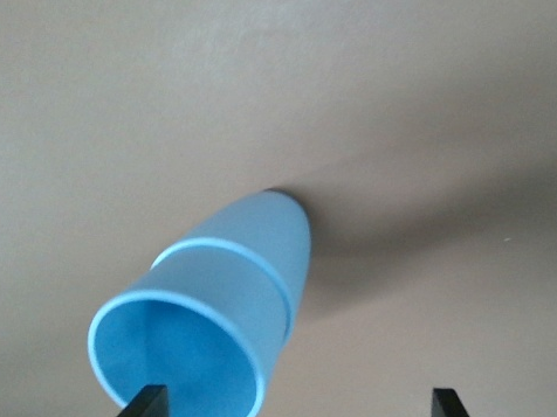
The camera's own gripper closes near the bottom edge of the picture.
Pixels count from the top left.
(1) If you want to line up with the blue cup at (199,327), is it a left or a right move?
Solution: Left, that's it.
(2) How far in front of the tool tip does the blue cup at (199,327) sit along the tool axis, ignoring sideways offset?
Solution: I'd say 6.9 cm.
